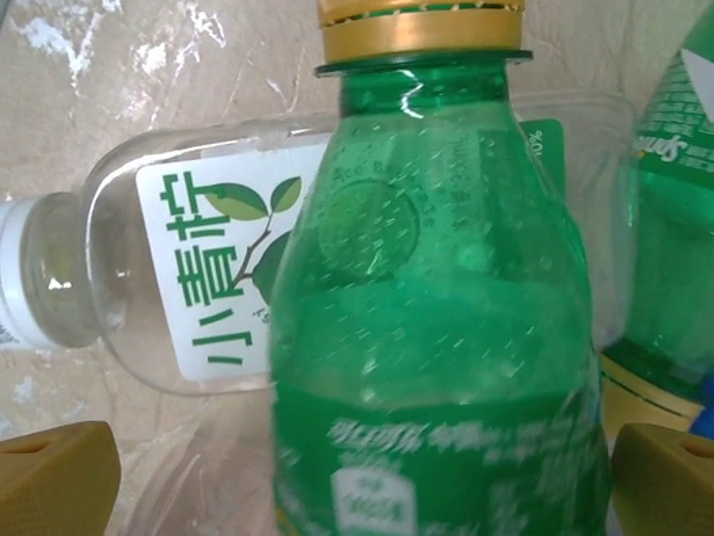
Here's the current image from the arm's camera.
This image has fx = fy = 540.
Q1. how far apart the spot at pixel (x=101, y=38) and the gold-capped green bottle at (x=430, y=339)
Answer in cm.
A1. 13.5 cm

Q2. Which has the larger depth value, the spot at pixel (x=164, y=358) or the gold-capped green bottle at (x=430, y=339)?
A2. the spot at pixel (x=164, y=358)

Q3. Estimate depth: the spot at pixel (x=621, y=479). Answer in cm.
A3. 9.2 cm

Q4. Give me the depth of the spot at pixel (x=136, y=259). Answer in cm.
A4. 12.0 cm

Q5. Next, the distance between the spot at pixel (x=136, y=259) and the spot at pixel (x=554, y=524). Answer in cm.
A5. 9.7 cm

